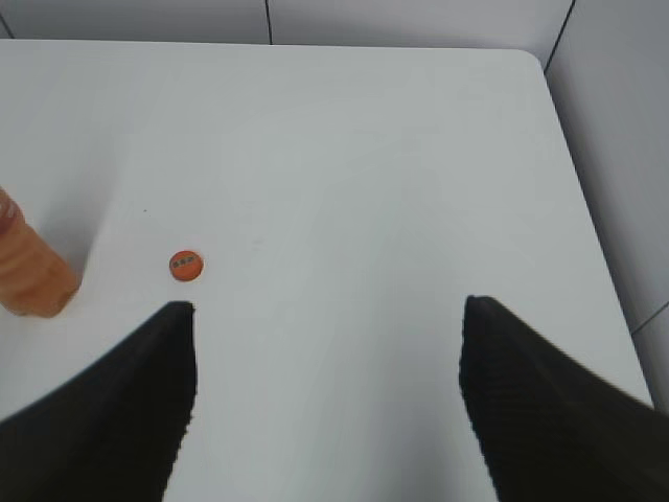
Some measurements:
- width of the orange cap? In m, please.
- 0.029m
- Depth to the orange cap, please. In m, please.
- 0.484m
